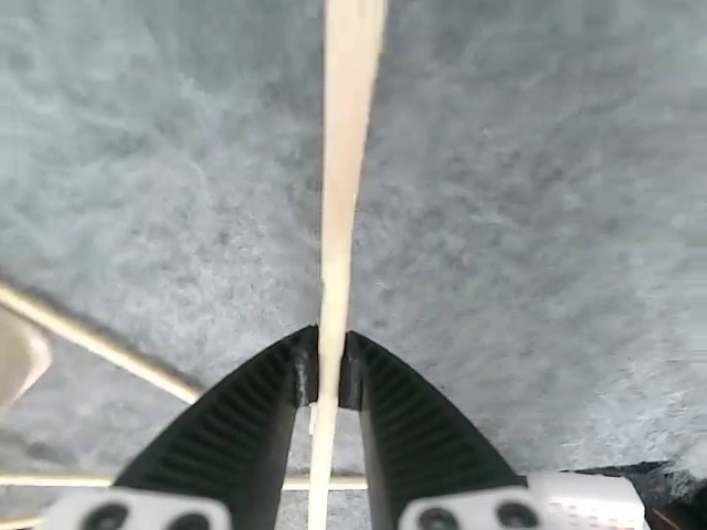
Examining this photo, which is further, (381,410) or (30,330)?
(30,330)

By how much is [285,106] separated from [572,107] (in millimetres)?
83

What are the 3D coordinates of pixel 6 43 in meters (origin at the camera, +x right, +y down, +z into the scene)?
(-0.092, -0.057, 0.127)

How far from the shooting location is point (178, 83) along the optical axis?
0.135m

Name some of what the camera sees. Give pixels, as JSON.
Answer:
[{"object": "single chopstick", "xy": [348, 133]}]

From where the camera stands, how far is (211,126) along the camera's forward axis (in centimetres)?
14.2

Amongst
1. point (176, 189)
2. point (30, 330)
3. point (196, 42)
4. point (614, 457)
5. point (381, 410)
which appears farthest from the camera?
point (614, 457)

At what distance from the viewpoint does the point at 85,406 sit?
21.3 centimetres

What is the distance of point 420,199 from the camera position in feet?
0.525

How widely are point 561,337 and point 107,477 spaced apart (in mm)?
219

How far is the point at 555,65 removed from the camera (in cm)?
13.8

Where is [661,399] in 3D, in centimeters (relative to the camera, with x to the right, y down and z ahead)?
(13.4, 6.0, 22.6)

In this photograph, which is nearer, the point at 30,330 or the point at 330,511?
the point at 30,330

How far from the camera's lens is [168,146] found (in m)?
0.146

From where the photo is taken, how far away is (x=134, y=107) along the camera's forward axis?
13.8cm

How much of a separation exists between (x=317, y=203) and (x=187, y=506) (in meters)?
0.102

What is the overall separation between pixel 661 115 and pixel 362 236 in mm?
97

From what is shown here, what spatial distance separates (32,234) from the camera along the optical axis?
162mm
